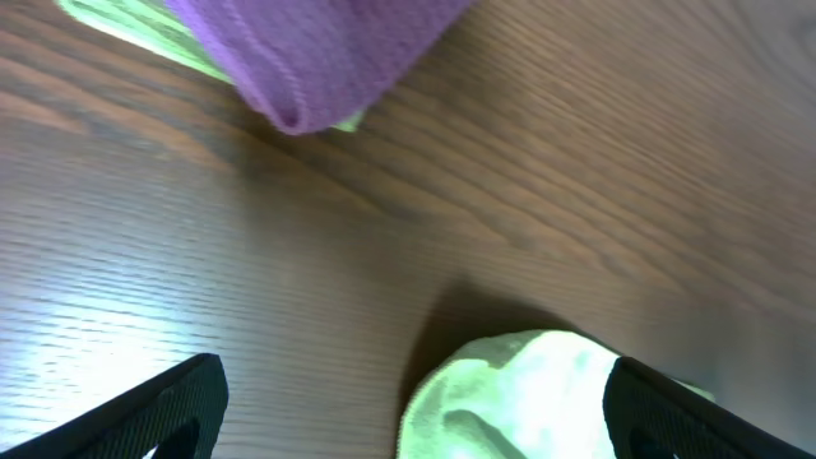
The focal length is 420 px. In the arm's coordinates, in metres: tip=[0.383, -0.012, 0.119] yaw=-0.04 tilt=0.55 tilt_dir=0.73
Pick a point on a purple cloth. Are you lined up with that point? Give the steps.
Purple cloth: pixel (313, 55)
Spot straight below the gripper: (307, 274)
Offset right in the picture ~ -0.009 m
Offset up in the picture ~ 0.090 m
Picture right, in the arm's axes = (cos(yaw), sin(yaw)) = (cos(-0.04), sin(-0.04)) = (0.999, -0.040)
Picture up, in the arm's axes = (-sin(yaw), cos(yaw)) = (0.040, 0.999)
Move = offset right * picture right + offset up * picture up = -0.009 * (0.999, -0.040) + 0.090 * (0.040, 0.999) = (-0.005, 0.090) m
Target = tip + move = (0.383, -0.012) + (-0.005, 0.090) = (0.378, 0.078) m
Length of the move = sqrt((-0.005)**2 + 0.090**2) = 0.090 m
Lined up (within 0.02 m)? 0.090 >= 0.02, so no
